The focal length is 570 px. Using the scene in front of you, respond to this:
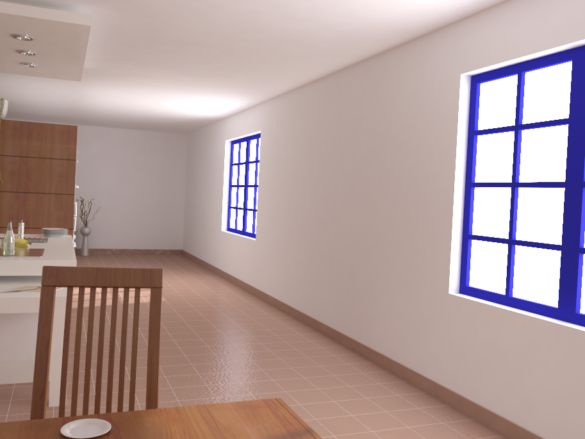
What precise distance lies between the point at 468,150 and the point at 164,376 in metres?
2.58

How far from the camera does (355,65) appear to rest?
198 inches

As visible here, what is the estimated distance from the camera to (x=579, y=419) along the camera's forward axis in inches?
110

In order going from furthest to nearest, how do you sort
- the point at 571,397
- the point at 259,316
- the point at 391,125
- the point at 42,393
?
the point at 259,316 > the point at 391,125 > the point at 571,397 > the point at 42,393

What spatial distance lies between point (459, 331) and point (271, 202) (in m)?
3.65

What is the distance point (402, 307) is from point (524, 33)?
2.06 m

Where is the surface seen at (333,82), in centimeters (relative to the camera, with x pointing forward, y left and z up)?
(543, -39, 132)

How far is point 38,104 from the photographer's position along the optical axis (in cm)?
838

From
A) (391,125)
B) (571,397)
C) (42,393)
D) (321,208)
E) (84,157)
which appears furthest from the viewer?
(84,157)

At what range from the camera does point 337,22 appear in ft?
12.7

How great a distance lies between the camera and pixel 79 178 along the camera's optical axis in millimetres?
10972

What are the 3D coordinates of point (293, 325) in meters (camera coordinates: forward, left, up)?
(5.77, -0.01, -1.07)

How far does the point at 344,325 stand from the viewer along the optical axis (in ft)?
16.7

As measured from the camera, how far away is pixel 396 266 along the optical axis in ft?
14.2

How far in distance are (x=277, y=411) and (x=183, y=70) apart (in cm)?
472

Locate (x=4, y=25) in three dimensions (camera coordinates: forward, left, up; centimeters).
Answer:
(381, 196, 132)

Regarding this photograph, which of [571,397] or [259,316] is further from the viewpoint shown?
[259,316]

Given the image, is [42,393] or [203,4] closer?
[42,393]

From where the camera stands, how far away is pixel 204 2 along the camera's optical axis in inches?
141

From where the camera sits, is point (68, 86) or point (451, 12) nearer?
point (451, 12)

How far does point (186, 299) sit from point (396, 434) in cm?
410

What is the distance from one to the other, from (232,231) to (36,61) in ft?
14.4

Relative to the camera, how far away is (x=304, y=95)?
609 centimetres
